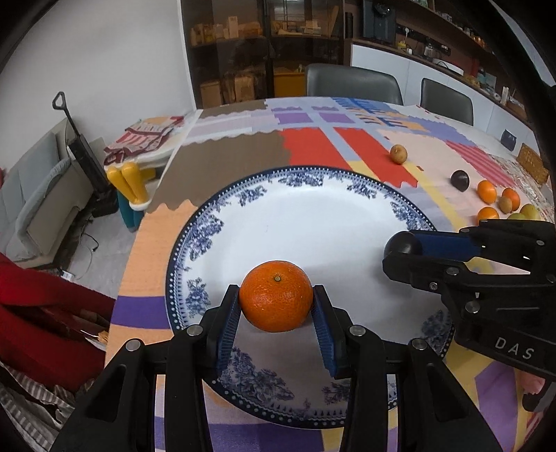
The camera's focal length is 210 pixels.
[request] How far into the scene is the spot at pixel <157, 289>, counting from the camera? A rough figure will do. Tell me briefly.
[reply] 138 mm or so.
[request] How far into the scene is the spot at pixel <258, 193>, counting from the camera? A rough figure will do. Tell me briefly.
[reply] 193 mm or so.
[request] How far into the scene is the spot at pixel <138, 212>, counting from the camera? A rough figure will do. Tell me briefly.
[reply] 1078 mm or so.
[request] How far into the scene is the spot at pixel <371, 252>, counting from the camera? A rough figure will do. Tell me briefly.
[reply] 151 mm or so.
